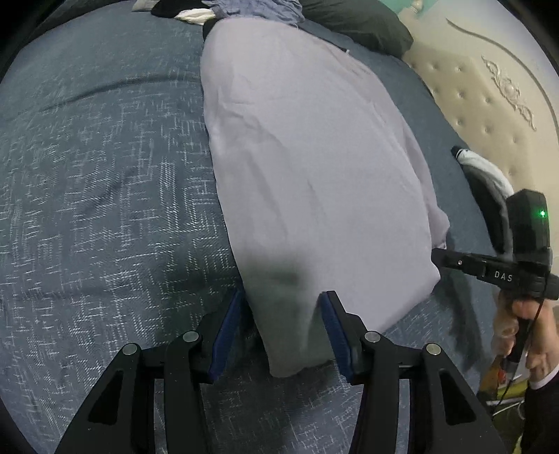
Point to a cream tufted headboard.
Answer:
[488, 105]

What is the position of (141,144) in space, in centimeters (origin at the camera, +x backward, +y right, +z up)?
(-13.1, -11.0, 7.5)

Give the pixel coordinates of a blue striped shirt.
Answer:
(258, 7)

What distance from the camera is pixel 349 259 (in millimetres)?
139

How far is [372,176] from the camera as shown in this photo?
163 millimetres

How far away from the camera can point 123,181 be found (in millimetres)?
118

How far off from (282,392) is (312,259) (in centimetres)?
9.4

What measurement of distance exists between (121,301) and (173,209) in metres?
0.069

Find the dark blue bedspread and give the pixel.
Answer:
(97,181)

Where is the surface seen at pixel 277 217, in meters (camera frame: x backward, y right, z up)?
(-0.136, -0.004, 0.014)

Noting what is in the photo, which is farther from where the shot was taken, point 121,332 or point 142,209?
point 142,209

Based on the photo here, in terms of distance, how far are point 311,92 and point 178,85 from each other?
0.139 metres

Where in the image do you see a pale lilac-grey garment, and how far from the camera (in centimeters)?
(306, 147), 15.5 centimeters

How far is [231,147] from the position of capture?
0.145 m

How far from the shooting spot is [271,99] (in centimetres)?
15.8

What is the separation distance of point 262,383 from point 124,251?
12.0 centimetres

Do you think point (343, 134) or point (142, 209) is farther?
point (343, 134)

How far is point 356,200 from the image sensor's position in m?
0.154

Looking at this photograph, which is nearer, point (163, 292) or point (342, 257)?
point (163, 292)

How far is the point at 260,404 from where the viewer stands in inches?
4.37

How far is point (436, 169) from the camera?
0.363 meters

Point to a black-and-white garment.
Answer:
(486, 174)
